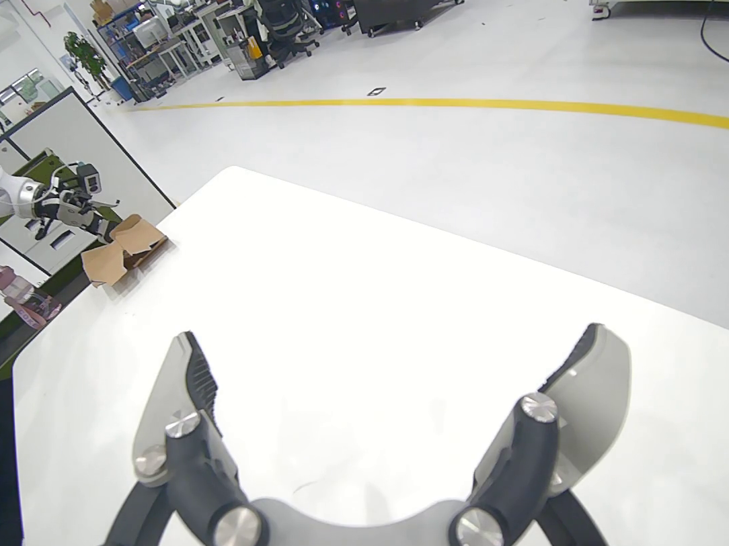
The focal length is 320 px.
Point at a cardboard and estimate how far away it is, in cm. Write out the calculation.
Location: (134, 237)
Edge pixels: (88, 277), (152, 225)
Apparent span = sqrt((152 - 88)^2 + (277 - 225)^2) = 82 px
Physical span: about 14.7 cm
Distance from the camera = focal length * physical span / apparent span = 320 * 14.7 / 82 = 57.4 cm
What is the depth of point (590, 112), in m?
1.41
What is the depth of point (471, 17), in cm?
251.9
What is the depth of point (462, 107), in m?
1.74
